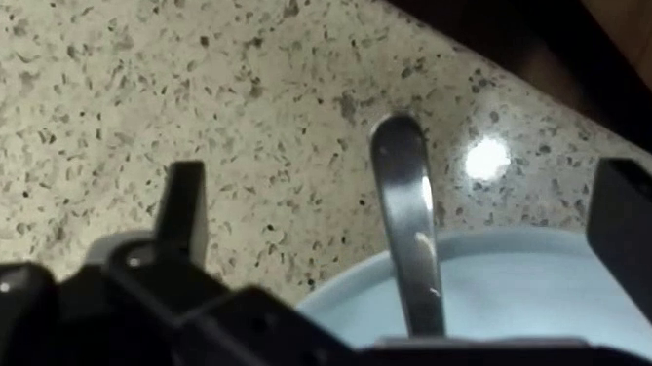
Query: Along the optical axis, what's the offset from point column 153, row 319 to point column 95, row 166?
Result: ~5.5 inches
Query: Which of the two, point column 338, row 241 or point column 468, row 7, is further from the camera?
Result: point column 468, row 7
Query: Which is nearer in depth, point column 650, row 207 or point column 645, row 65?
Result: point column 650, row 207
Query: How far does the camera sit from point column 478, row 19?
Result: ~46.9 inches
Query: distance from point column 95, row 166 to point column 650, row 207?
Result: ~6.8 inches
